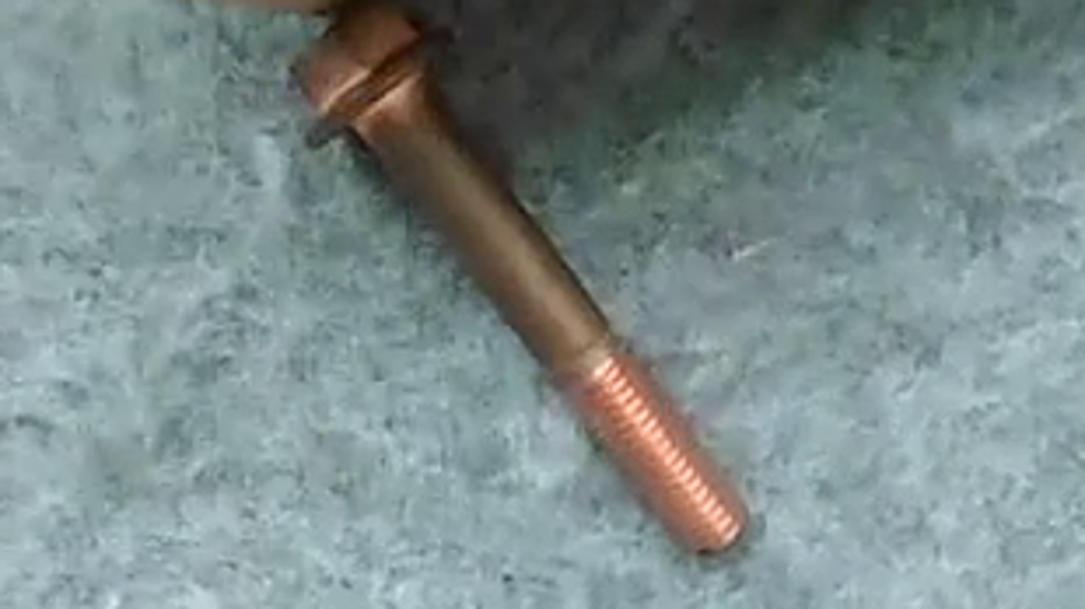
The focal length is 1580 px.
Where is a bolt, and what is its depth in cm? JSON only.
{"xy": [523, 323], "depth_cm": 18.3}
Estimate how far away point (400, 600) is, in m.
0.20
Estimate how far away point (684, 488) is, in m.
0.19
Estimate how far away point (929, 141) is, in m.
0.18
